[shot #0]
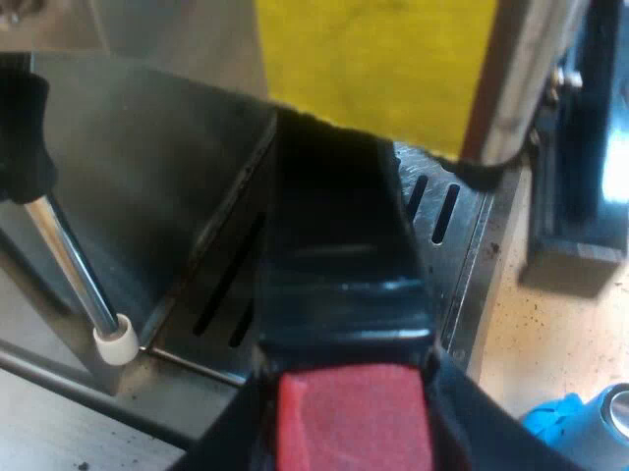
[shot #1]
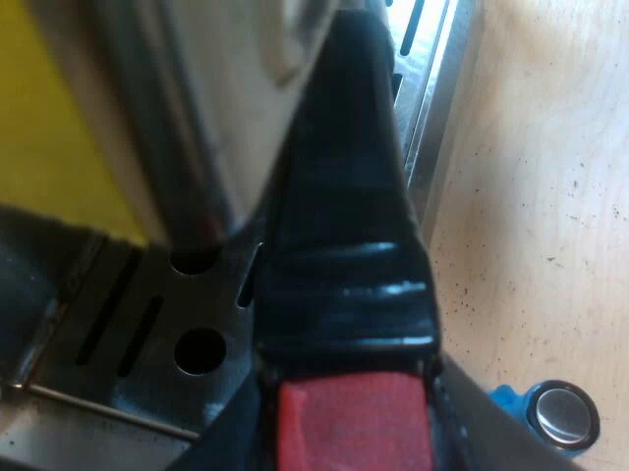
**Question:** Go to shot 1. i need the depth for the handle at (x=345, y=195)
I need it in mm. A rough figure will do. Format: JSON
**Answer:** {"estimate_mm": 97}

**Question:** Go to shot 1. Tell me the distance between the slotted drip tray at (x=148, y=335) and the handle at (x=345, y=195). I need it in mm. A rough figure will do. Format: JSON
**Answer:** {"estimate_mm": 147}

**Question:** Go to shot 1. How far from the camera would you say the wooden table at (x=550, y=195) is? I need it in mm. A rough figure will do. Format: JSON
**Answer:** {"estimate_mm": 325}

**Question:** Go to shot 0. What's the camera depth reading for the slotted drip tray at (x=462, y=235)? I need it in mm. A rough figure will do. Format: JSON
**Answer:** {"estimate_mm": 271}

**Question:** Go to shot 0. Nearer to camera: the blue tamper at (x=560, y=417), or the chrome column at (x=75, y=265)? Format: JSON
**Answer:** {"estimate": "chrome column"}

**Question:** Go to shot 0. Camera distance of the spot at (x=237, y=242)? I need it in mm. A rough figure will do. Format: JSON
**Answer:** {"estimate_mm": 268}

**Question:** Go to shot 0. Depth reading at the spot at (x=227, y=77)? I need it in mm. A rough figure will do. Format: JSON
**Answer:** {"estimate_mm": 74}

